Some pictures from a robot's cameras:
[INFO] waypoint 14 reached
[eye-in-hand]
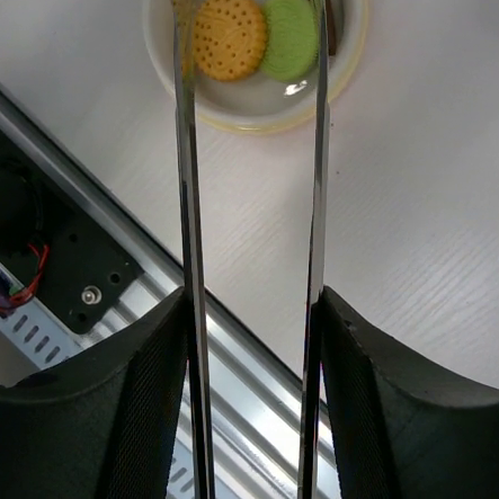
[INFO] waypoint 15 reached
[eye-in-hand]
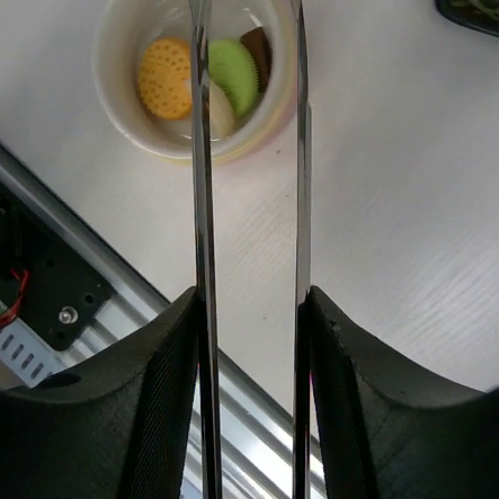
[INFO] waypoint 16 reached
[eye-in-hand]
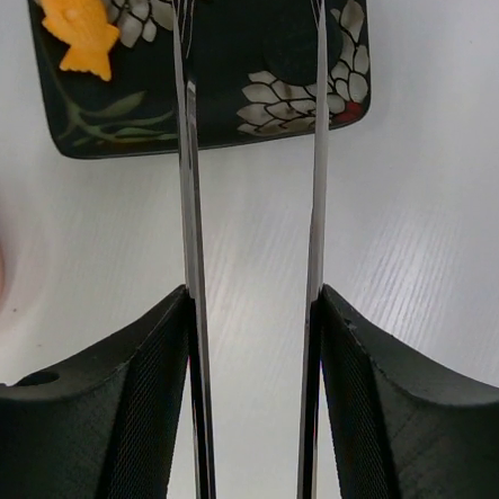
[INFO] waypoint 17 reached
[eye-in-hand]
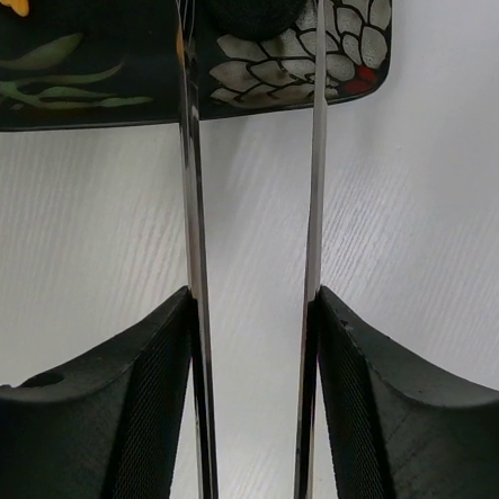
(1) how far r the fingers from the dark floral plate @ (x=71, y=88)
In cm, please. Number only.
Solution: 12.3
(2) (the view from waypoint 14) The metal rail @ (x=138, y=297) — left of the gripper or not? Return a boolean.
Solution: True
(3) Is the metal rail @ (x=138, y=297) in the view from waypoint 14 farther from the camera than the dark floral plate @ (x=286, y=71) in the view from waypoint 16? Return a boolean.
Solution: True
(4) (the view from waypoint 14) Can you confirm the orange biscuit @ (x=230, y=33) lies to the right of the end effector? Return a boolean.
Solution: False
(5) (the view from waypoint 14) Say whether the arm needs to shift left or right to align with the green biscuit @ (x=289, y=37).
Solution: right
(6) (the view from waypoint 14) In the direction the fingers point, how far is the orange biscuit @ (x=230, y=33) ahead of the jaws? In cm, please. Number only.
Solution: 15.3
